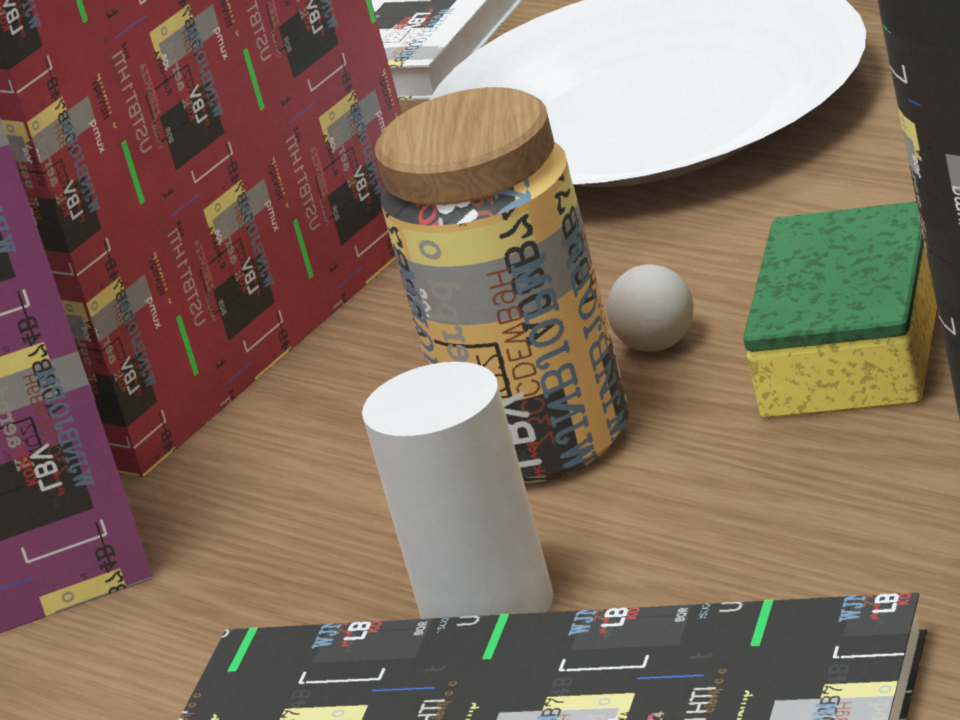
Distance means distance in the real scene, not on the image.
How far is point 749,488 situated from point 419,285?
0.13m

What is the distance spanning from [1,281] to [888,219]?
0.31 metres

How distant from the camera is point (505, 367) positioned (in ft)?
3.83

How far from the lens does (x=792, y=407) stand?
1190 mm

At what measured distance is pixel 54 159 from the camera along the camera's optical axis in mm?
1207

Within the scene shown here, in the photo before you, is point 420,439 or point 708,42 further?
point 708,42

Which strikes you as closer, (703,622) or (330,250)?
(703,622)

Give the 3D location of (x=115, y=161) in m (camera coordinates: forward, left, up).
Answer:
(1.232, 0.128, 0.070)

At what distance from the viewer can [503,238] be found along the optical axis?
1.15 meters

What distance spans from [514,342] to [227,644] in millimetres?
140

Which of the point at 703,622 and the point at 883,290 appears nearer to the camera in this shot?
the point at 703,622

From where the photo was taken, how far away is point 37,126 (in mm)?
1198

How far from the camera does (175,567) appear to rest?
1.20 m

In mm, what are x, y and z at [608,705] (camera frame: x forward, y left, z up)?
(1044, -38, -103)

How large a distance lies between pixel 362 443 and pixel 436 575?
0.489 feet

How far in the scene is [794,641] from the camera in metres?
1.05

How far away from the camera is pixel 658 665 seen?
41.58 inches
